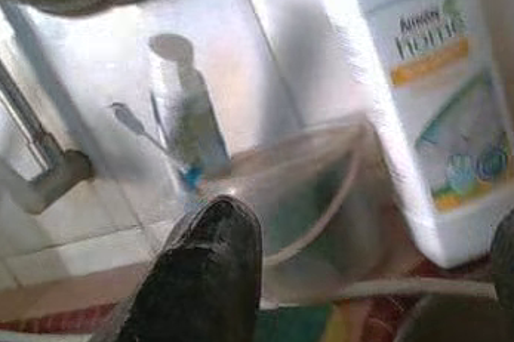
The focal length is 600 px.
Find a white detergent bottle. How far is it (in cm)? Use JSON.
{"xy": [422, 128], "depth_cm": 32.3}
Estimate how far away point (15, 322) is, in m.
0.563
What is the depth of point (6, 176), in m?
0.462
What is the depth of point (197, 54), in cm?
44.6
